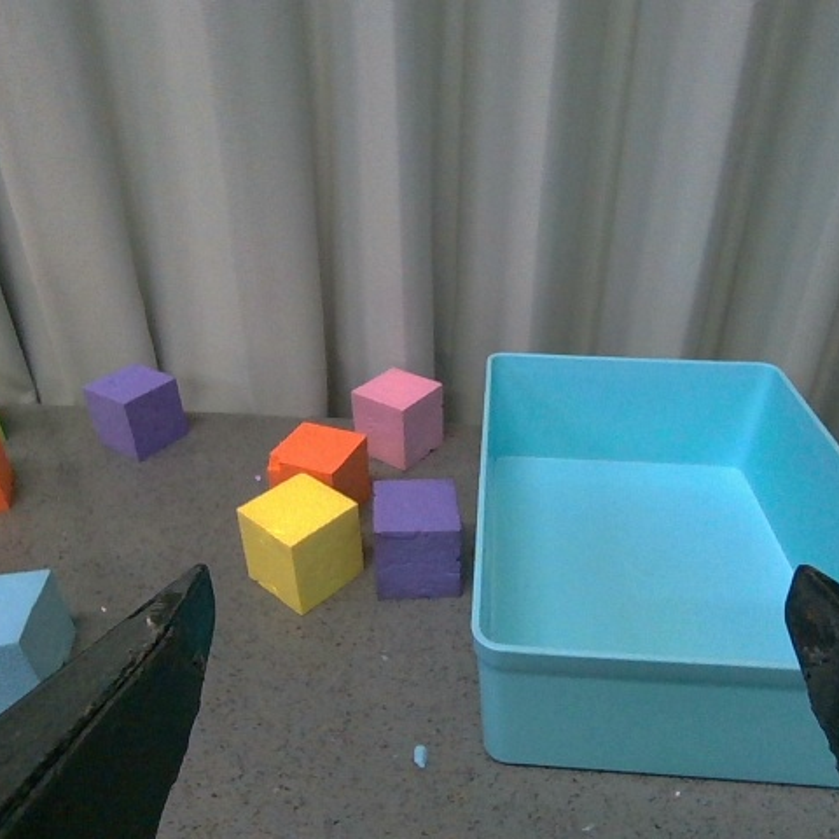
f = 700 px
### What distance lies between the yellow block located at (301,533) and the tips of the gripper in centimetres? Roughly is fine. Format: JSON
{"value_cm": 36}

